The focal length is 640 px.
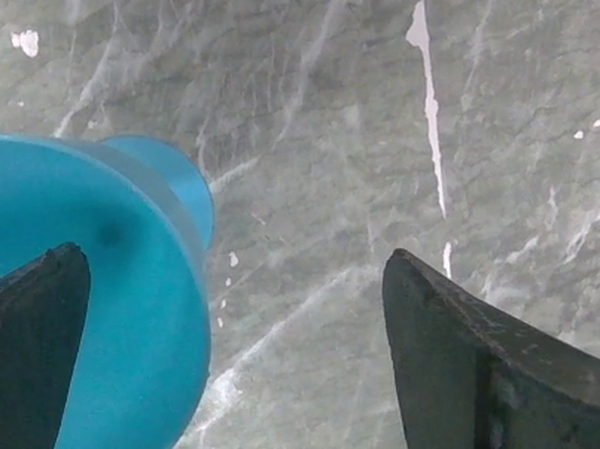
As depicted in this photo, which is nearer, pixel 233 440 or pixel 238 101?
pixel 238 101

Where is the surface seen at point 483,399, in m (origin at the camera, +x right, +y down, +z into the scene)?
(0.024, 0.023, 0.088)

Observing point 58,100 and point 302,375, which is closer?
point 58,100

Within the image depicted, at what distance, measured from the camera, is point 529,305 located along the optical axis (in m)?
0.320

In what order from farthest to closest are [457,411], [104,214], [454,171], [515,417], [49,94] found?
[454,171], [49,94], [104,214], [457,411], [515,417]

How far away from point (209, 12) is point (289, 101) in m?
0.054

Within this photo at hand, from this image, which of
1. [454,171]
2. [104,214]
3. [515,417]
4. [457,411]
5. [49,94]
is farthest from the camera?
[454,171]

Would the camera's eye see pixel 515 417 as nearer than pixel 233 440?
Yes

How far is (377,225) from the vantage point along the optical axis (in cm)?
30.6

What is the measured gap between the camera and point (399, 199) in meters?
0.305

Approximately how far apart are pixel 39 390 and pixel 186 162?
18.5 cm

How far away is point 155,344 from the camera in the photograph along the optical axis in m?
0.175

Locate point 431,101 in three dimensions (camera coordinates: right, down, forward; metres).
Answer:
(0.060, -0.057, 0.300)

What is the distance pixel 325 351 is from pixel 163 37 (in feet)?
0.541

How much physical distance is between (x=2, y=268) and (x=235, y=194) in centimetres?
12.1

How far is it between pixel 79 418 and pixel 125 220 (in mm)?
82

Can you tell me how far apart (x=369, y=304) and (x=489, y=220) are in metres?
0.069

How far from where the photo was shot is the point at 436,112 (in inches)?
11.85

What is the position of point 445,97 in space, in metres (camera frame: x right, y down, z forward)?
(0.067, -0.060, 0.300)

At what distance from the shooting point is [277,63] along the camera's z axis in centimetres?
29.0

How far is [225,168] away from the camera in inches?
11.59

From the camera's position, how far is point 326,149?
29.8 centimetres

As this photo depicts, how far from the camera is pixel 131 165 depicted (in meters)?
0.144
